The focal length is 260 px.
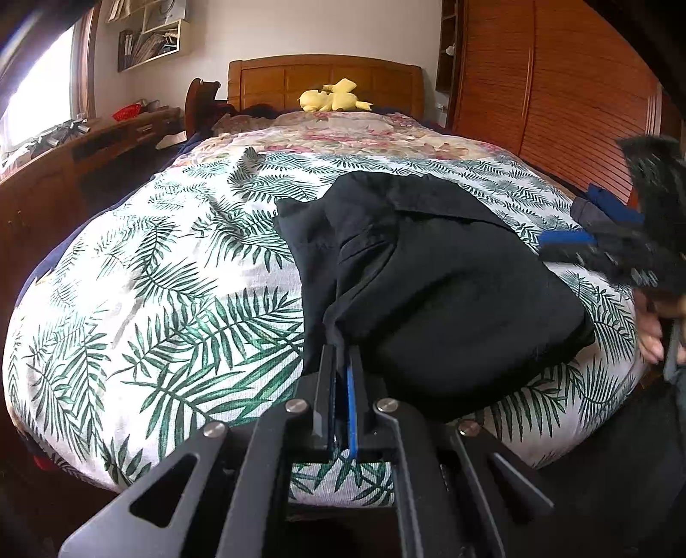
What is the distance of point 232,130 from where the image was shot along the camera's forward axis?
1171 mm

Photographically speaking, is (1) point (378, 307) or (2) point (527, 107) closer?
(1) point (378, 307)

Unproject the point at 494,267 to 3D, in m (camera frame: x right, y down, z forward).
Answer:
(0.104, -0.012, 0.156)

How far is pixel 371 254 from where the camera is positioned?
0.522 ft

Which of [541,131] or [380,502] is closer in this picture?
[380,502]

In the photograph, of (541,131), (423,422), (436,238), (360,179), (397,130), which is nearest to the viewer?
(423,422)

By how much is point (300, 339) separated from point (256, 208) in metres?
0.267

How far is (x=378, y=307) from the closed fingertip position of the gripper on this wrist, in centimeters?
3.1

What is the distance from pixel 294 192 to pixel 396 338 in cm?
38.6

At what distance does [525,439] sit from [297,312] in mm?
200

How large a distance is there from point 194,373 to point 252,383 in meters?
0.044

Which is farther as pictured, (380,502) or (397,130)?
(397,130)

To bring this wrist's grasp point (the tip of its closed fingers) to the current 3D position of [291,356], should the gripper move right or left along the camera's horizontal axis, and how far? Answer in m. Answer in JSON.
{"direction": "left", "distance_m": 0.032}

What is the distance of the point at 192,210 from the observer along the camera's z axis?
350mm

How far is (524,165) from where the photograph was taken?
71.0 centimetres

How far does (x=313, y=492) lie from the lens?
0.118m

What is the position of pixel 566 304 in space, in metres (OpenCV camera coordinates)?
(0.155, 0.013, 0.132)

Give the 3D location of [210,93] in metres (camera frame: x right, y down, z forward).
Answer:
(-0.743, -1.096, 1.072)

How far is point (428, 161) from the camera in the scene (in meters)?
0.717

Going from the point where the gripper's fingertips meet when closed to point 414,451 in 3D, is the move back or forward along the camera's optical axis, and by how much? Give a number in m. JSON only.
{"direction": "back", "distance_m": 0.074}

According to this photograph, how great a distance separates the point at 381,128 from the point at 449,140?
48.4 centimetres

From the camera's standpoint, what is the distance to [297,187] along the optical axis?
468 mm

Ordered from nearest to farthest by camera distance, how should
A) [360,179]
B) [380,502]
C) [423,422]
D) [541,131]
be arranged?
[423,422] < [380,502] < [360,179] < [541,131]

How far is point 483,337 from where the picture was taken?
0.423ft

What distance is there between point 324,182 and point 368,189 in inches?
12.17

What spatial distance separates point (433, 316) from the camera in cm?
13.7

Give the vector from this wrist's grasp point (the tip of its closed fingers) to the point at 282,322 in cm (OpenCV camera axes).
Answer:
(-4.4, -0.7, 6.4)
